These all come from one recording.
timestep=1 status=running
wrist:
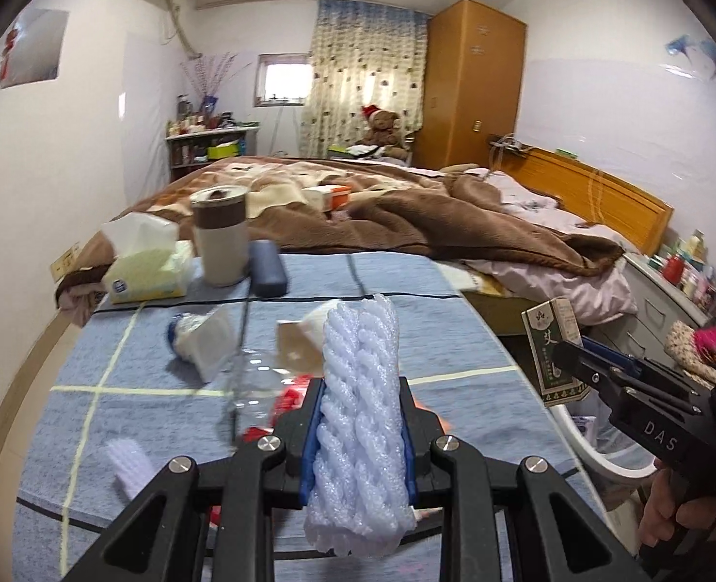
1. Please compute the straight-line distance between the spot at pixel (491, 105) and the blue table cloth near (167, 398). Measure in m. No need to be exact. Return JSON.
{"estimate_m": 2.39}
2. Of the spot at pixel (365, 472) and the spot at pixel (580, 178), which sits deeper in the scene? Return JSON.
{"estimate": "spot at pixel (580, 178)"}
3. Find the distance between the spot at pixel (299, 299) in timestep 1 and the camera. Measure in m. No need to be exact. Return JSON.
{"estimate_m": 0.40}
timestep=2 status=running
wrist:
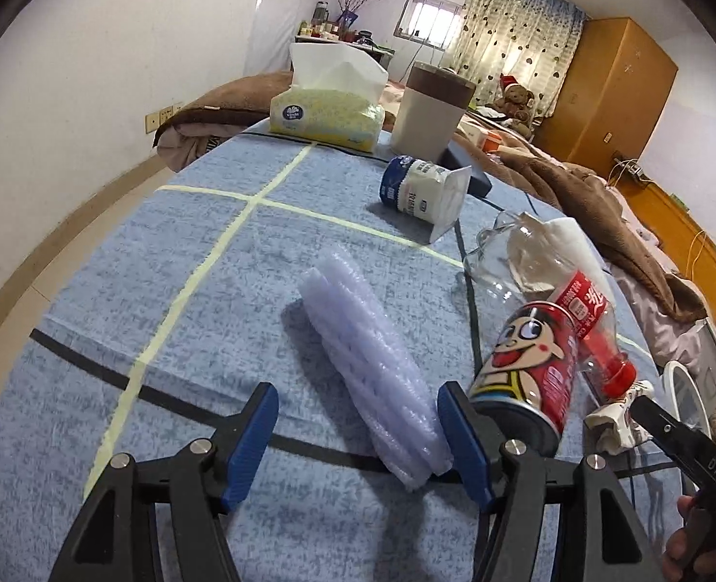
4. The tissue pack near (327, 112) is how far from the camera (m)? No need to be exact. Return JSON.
{"estimate_m": 0.30}
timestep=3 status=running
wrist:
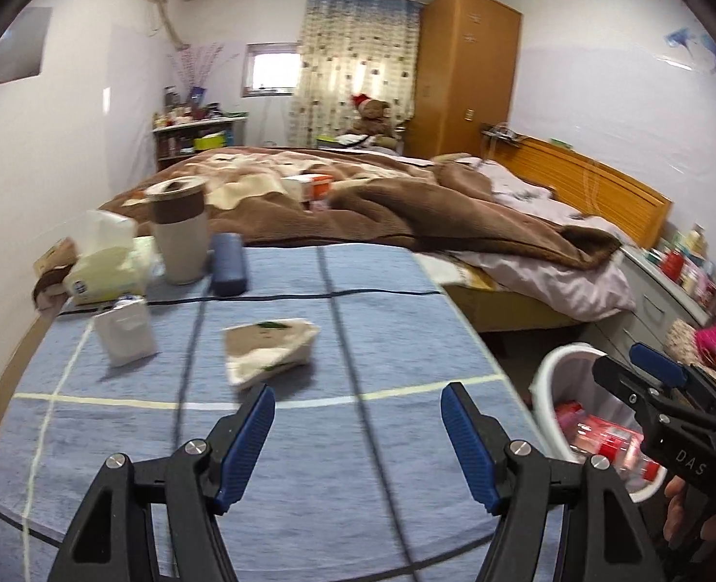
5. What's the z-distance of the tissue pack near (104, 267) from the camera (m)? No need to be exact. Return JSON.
{"estimate_m": 0.29}
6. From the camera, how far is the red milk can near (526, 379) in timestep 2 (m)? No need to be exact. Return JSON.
{"estimate_m": 0.10}
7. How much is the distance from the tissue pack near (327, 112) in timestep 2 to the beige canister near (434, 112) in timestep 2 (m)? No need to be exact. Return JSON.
{"estimate_m": 0.13}
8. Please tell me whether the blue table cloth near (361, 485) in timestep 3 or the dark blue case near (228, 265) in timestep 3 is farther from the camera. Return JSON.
{"estimate": "dark blue case"}
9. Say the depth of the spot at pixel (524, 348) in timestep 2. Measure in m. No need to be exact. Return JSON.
{"estimate_m": 0.12}
